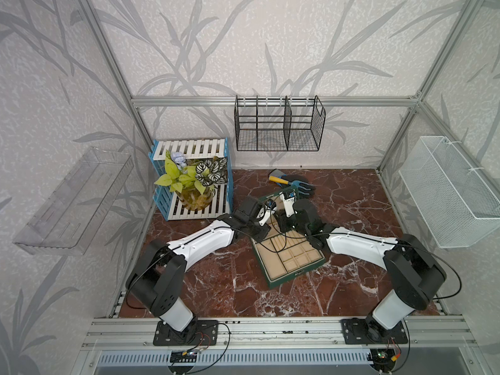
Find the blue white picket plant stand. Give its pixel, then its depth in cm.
(168, 202), 105.8 cm
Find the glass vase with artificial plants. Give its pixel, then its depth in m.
(194, 182), 0.851 m
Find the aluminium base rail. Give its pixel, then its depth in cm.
(244, 346), 73.4 cm
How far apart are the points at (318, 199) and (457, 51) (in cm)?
73.3
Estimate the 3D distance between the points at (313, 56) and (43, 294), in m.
1.111
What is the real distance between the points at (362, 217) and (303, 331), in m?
0.542
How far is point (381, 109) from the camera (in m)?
1.023
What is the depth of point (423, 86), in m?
0.913
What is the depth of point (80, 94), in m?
0.724
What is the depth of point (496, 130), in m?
0.672
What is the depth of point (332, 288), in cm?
84.7
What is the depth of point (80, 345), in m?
0.728
